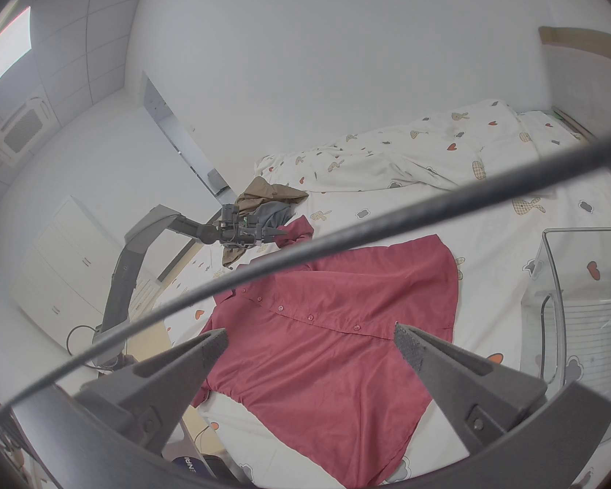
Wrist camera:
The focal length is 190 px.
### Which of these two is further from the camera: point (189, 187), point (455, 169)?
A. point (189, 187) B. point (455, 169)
A. point (189, 187)

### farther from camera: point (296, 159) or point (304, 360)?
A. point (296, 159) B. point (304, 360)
A. point (296, 159)

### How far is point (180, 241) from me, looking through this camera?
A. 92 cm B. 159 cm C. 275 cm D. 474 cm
C. 275 cm

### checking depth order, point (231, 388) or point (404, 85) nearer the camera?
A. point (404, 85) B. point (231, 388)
B. point (231, 388)

